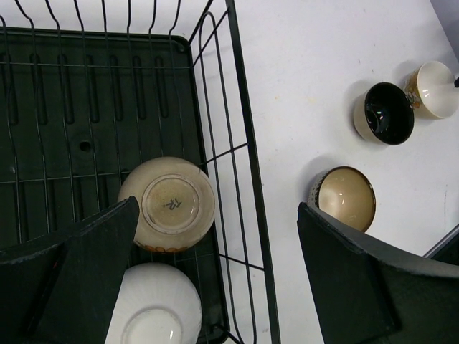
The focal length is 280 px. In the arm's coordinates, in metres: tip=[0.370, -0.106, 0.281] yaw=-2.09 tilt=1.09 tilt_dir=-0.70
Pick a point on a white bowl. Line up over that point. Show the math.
White bowl: pixel (156, 311)
Going straight down, the gripper lands at: (177, 214)
Offset right in the picture ≈ -0.016 m
Offset up in the picture ≈ -0.092 m
Picture right, in the arm's axes = (cos(yaw), sin(yaw)) = (cos(-2.09), sin(-2.09)) = (-0.496, -0.868)
Picture up, in the arm's axes = (-sin(yaw), cos(yaw)) = (0.868, -0.496)
Move = offset right × picture right + offset up × picture up = -0.016 × (-0.496, -0.868) + (-0.092) × (0.868, -0.496) = (-0.072, 0.060) m
Goal = tip + move = (0.370, -0.106) + (-0.072, 0.060) = (0.298, -0.046) m
Distance to move = √((-0.072)² + 0.060²) = 0.094 m
Lined up before the move (within 0.02 m)? 0.094 ≥ 0.02, so no
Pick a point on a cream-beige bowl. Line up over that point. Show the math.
Cream-beige bowl: pixel (173, 191)
Going straight down, the gripper lands at: (177, 214)
Offset right in the picture ≈ -0.006 m
Offset up in the picture ≈ 0.023 m
Picture right, in the arm's axes = (cos(yaw), sin(yaw)) = (cos(-2.09), sin(-2.09)) = (-0.496, -0.868)
Picture up, in the arm's axes = (-sin(yaw), cos(yaw)) = (0.868, -0.496)
Move = offset right × picture right + offset up × picture up = -0.006 × (-0.496, -0.868) + 0.023 × (0.868, -0.496) = (0.023, -0.006) m
Goal = tip + move = (0.370, -0.106) + (0.023, -0.006) = (0.393, -0.112) m
Distance to move = √(0.023² + (-0.006)²) = 0.024 m
Lined up before the move (within 0.02 m)? 0.024 ≥ 0.02, so no
